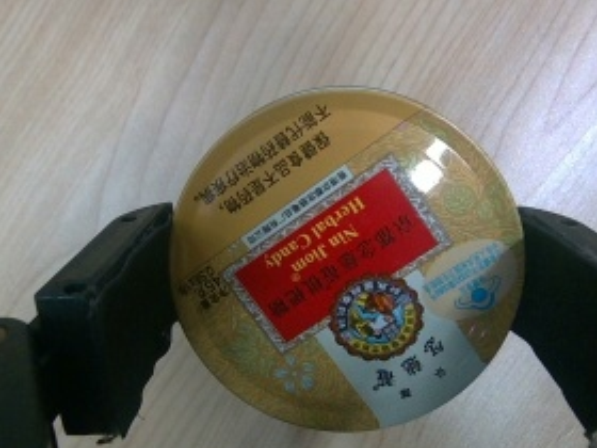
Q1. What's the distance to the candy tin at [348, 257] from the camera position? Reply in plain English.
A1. About 8.6 cm from the camera.

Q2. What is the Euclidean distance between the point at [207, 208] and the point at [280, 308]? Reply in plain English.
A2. Approximately 2.4 cm.

